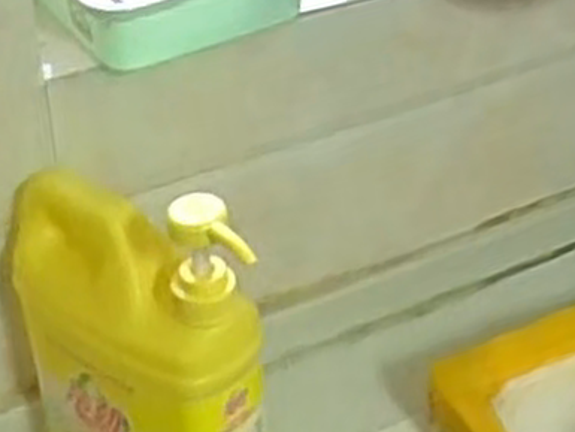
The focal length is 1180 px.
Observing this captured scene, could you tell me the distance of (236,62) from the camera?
0.670 m

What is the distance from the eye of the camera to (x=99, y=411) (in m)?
0.645

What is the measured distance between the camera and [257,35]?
0.668 metres

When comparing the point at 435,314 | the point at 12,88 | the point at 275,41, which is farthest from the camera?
the point at 435,314

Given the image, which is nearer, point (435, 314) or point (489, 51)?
point (489, 51)

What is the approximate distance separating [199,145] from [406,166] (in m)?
0.173

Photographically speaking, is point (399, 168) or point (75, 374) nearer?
point (75, 374)

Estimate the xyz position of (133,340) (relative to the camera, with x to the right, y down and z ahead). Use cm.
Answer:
(-7.6, 6.2, 58.9)

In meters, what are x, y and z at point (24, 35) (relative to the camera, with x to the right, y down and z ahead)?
(-0.131, -0.090, 0.601)

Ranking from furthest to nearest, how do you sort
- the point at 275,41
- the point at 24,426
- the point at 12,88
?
the point at 24,426, the point at 275,41, the point at 12,88

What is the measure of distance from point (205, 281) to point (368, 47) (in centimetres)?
21.9

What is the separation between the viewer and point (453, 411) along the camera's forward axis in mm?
737

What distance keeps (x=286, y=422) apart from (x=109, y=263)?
0.257 meters

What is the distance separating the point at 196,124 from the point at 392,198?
18.2 centimetres

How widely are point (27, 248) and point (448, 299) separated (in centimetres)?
34.4

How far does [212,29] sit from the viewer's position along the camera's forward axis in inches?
25.20

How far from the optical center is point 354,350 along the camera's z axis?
0.829 meters

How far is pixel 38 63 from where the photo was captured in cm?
61.5

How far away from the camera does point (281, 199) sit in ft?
2.454

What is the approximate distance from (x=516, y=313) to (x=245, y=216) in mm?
253

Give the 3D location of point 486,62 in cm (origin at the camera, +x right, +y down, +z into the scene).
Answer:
(13.1, -10.1, 77.7)

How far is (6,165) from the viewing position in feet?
2.102
